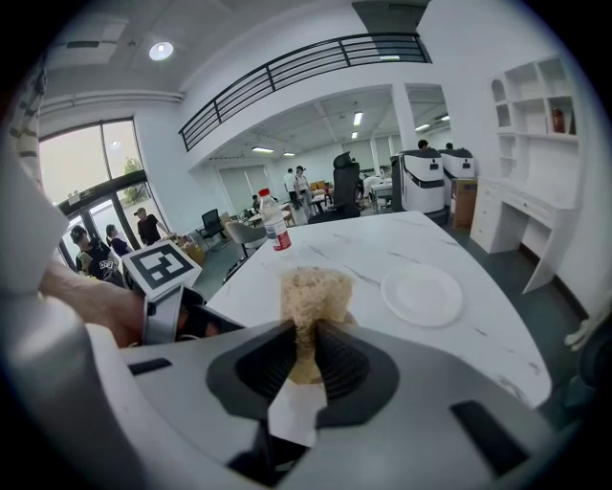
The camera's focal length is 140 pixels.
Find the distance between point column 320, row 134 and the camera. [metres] The depth is 4.15 m.
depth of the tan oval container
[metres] I don't see any tan oval container in this image.
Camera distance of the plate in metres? I'd say 0.22 m.
